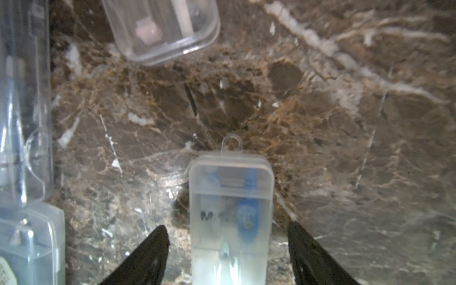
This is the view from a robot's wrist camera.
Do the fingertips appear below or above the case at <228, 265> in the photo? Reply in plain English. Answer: In the photo, the fingertips are above the case at <228, 265>.
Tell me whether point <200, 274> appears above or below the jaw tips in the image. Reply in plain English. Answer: In the image, point <200, 274> is below the jaw tips.
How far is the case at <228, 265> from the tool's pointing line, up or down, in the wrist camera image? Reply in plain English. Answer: In the end effector frame, the vertical misalignment between the approach axis and the case at <228, 265> is 0.008 metres down.
